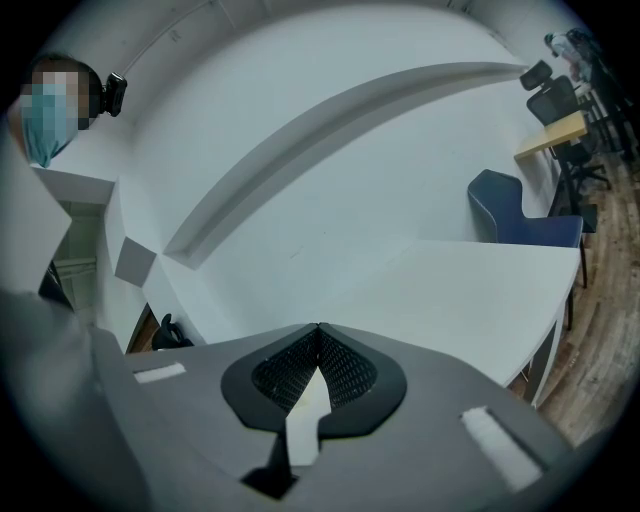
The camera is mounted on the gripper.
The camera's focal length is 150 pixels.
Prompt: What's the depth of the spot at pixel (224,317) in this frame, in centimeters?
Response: 75.2 cm.

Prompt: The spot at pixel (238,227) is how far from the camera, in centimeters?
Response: 69.7 cm.

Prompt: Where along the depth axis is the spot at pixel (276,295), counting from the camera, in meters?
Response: 0.714 m.

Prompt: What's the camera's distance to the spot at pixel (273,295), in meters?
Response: 0.715 m.

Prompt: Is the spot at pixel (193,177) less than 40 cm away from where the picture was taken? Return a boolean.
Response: False

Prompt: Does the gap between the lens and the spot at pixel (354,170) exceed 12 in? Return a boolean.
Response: True

